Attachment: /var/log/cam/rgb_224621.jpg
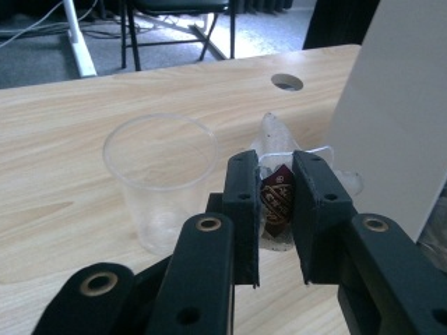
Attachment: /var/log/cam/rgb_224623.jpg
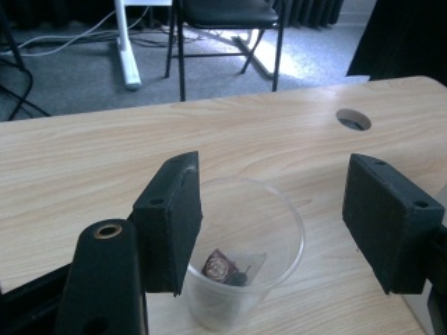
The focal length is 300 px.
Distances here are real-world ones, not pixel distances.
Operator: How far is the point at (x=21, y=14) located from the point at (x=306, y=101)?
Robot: roughly 77.8 in
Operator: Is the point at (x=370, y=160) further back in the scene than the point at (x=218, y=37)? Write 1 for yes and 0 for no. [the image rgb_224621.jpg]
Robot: 0
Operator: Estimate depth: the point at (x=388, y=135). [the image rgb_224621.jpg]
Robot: roughly 7.5 in
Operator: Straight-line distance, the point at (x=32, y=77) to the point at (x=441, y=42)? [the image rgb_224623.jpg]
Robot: roughly 68.7 in
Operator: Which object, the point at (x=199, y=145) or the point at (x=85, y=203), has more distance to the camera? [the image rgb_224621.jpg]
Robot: the point at (x=85, y=203)
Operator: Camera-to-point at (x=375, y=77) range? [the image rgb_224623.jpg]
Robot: roughly 51.7 in
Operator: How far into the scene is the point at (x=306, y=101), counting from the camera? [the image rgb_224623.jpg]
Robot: roughly 16.7 in
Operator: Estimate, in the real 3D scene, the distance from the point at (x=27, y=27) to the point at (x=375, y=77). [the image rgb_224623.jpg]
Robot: roughly 75.5 in
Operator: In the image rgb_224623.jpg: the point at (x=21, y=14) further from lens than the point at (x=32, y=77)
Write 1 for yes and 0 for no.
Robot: 1
